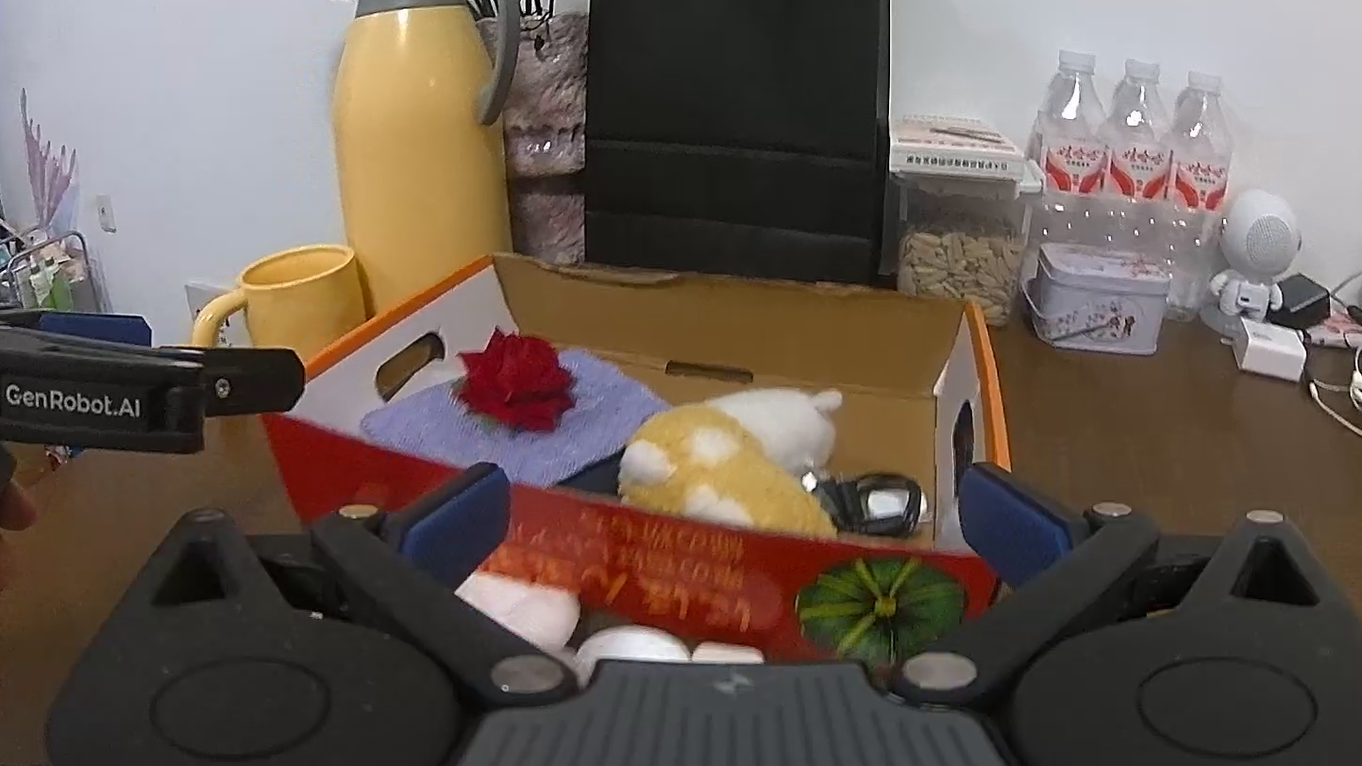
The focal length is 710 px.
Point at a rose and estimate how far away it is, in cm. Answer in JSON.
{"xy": [515, 383], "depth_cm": 32.5}
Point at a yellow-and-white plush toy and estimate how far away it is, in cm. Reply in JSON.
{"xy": [726, 459], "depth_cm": 28.5}
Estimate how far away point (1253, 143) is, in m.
0.525
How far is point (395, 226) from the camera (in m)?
0.481
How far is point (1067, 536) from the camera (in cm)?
9.2
